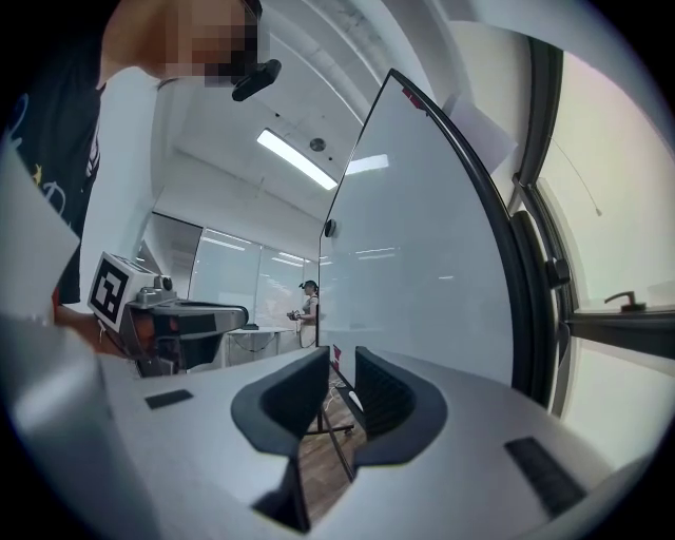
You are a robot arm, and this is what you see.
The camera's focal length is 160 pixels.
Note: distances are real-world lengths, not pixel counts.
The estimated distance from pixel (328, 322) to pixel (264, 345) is 233 centimetres.
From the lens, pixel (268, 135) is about 132 centimetres away.
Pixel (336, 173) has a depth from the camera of 253 centimetres.
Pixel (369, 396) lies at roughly 8 centimetres from the camera.
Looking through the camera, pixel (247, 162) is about 218 centimetres away.
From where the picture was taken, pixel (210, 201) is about 219 centimetres away.
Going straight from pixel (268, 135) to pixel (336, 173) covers 143 centimetres.
